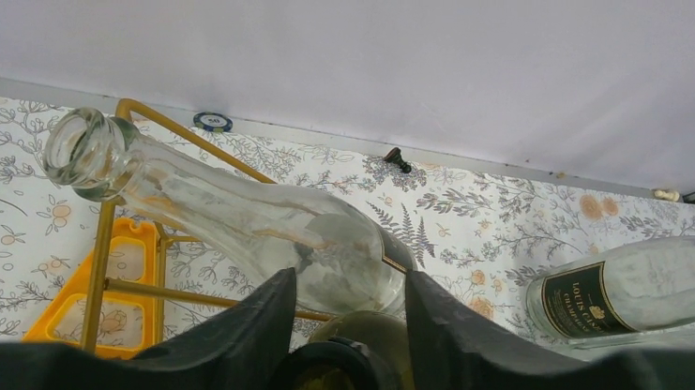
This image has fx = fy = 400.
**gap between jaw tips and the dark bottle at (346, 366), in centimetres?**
5.3

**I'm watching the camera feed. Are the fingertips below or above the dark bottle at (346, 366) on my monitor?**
above

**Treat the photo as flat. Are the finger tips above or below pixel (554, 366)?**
above

